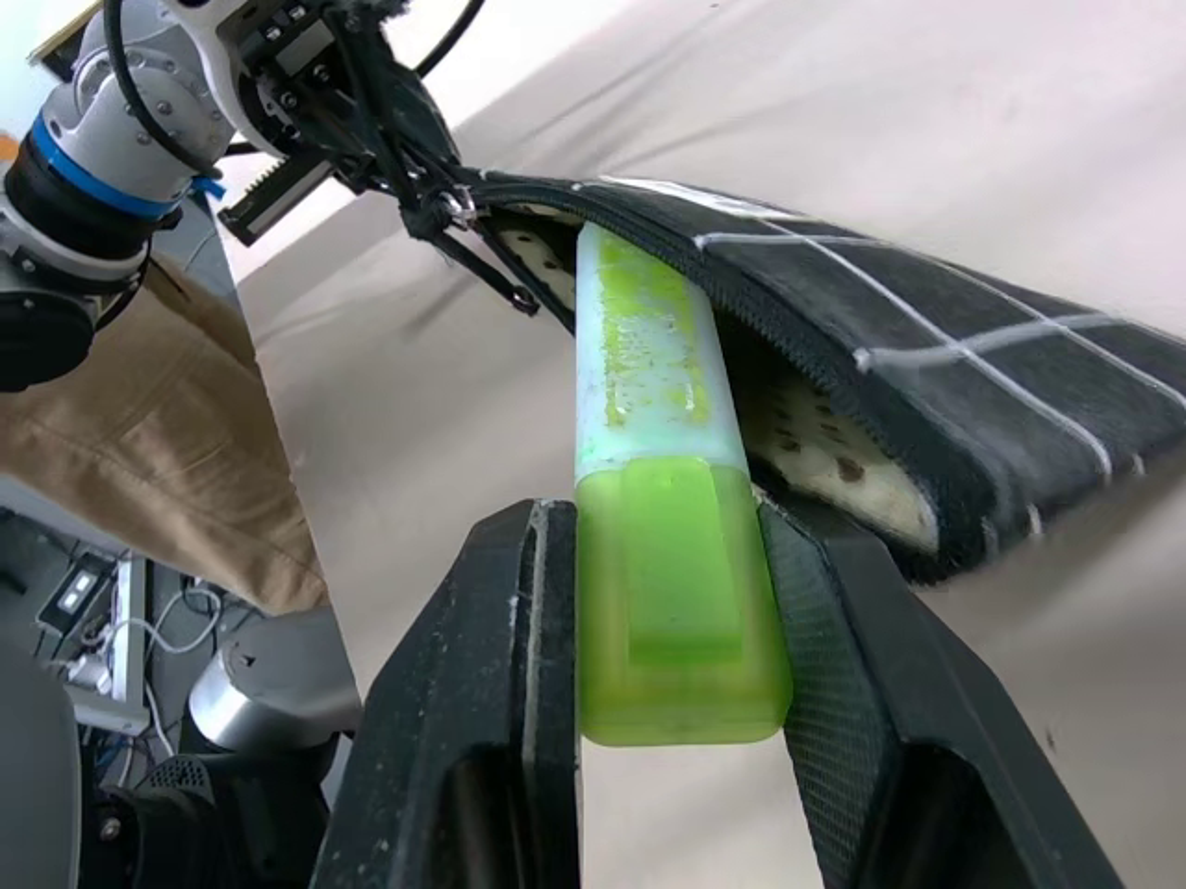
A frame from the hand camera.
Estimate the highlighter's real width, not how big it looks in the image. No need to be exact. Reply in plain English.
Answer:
2 cm, roughly.
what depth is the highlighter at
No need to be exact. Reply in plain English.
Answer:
Maybe 9 cm.
